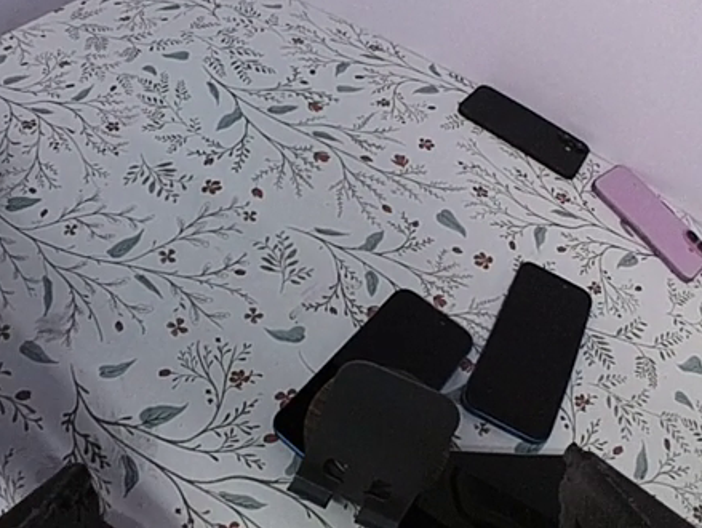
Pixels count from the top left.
How far is the surface at (x=195, y=511) from where the picture was taken in cm?
29.5 cm
Which object has the greater depth, the surface at (x=456, y=144) or the surface at (x=299, y=416)?
the surface at (x=456, y=144)
Compute the norm of the vector from the surface at (x=456, y=144) to the surface at (x=234, y=343). Answer in cm.
30.1 cm
